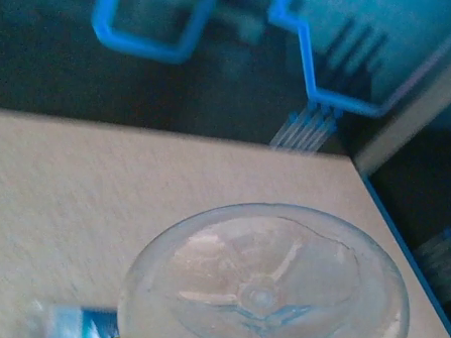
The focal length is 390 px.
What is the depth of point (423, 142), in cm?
86.3
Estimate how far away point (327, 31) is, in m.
0.612
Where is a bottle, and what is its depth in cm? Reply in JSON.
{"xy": [262, 313], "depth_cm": 7.0}
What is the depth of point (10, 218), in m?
0.456
